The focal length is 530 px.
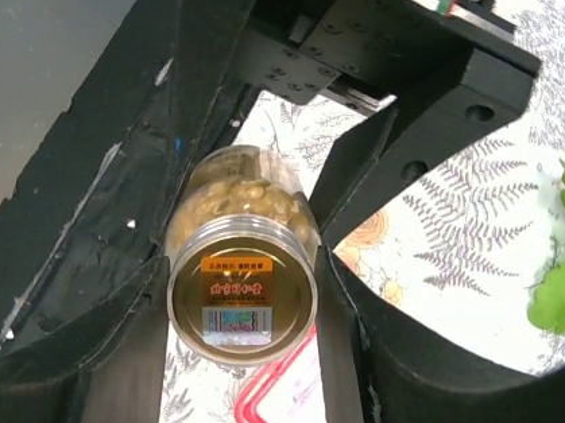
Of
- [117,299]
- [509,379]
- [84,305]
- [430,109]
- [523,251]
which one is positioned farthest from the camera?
[523,251]

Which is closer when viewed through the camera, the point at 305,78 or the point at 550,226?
the point at 305,78

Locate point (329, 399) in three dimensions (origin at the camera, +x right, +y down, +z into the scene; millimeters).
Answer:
(11, 42, 122)

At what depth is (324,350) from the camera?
5.11 inches

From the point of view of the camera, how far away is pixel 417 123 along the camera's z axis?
0.530 ft

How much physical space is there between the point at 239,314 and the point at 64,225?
0.931 feet

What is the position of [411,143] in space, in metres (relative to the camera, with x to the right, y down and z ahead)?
(0.041, -0.022, 0.169)

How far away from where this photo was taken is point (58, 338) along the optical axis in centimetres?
8.6

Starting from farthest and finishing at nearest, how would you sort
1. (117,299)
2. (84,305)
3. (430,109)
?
1. (84,305)
2. (430,109)
3. (117,299)

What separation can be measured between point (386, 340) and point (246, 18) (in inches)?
3.81

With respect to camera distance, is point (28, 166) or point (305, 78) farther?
point (28, 166)

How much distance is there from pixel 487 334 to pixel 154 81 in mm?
314

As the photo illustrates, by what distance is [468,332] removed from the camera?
0.379m

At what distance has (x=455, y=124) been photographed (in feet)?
0.520

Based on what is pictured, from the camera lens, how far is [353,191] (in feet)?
0.608

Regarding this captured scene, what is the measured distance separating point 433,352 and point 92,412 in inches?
1.96

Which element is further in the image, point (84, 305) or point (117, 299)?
point (84, 305)

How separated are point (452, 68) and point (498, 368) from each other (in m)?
0.101

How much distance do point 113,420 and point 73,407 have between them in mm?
20

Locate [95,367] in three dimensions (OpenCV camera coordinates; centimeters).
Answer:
(-2.6, 2.1, 7.2)

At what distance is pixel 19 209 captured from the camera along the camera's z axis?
38.2 cm

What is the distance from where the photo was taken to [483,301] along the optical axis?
0.386 metres

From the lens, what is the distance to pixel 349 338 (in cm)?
9.7
